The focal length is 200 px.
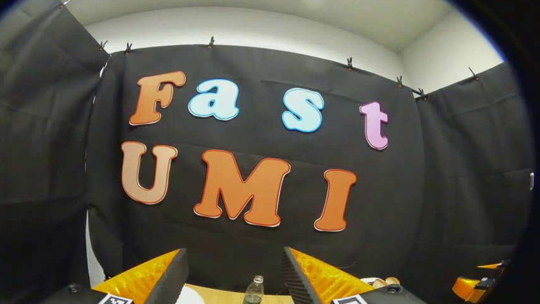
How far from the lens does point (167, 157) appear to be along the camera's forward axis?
792 mm

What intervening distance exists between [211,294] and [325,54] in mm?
1459

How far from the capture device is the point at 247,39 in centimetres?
93.3

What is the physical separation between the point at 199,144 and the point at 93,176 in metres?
0.643

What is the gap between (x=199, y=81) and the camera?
34.38 inches

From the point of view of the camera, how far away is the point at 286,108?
0.871 meters

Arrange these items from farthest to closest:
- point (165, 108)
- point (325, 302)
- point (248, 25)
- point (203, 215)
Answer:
point (248, 25) > point (165, 108) > point (203, 215) > point (325, 302)

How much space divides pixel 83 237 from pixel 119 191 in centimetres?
40.6

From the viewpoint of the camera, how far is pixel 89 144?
2.436ft

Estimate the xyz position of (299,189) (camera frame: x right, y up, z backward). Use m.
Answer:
(0.123, -0.171, -0.806)

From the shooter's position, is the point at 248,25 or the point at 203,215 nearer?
the point at 203,215

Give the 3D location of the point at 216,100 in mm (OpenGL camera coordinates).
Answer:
(-231, 270, -858)

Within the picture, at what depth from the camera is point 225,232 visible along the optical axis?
75.6cm

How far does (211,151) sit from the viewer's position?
0.804 metres

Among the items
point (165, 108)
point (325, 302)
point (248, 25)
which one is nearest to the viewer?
point (325, 302)

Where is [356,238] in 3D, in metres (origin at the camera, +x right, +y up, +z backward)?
(0.420, -0.427, -0.783)

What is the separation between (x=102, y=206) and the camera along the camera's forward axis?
0.749m

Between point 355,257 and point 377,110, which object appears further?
point 377,110

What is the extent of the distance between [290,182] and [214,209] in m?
0.337

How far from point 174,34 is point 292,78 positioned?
0.762 metres

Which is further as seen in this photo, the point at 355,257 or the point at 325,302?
the point at 355,257

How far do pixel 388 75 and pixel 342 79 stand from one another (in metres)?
0.343

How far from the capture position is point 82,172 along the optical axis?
68.9cm
